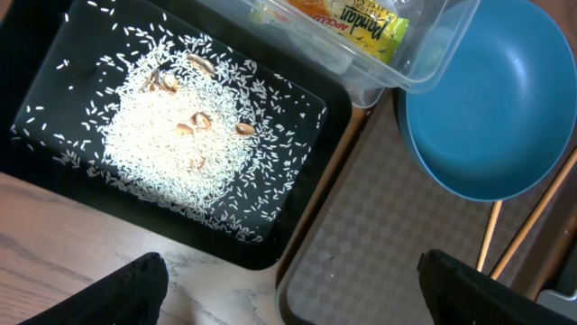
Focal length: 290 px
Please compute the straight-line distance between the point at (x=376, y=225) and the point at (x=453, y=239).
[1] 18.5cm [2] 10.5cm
2
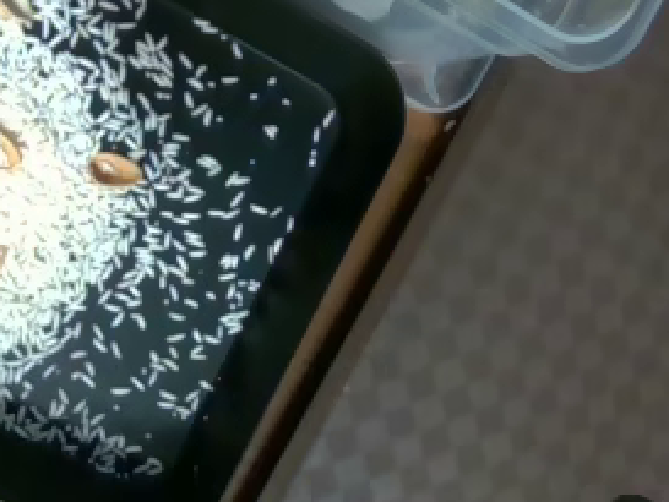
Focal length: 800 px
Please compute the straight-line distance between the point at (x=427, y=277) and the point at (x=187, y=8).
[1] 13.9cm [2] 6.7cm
1
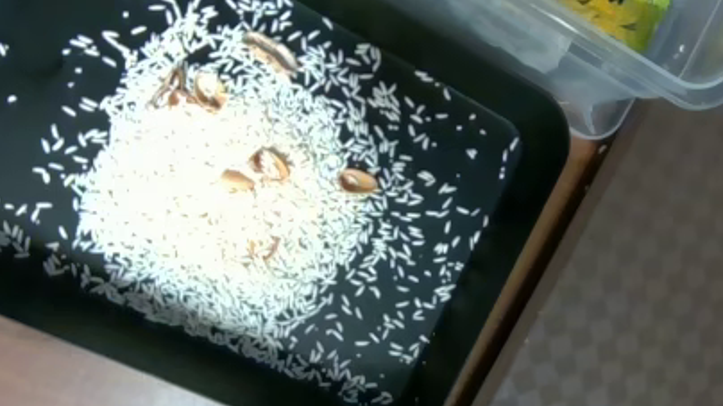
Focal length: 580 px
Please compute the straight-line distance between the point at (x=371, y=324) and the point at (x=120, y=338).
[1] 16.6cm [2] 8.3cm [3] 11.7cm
3
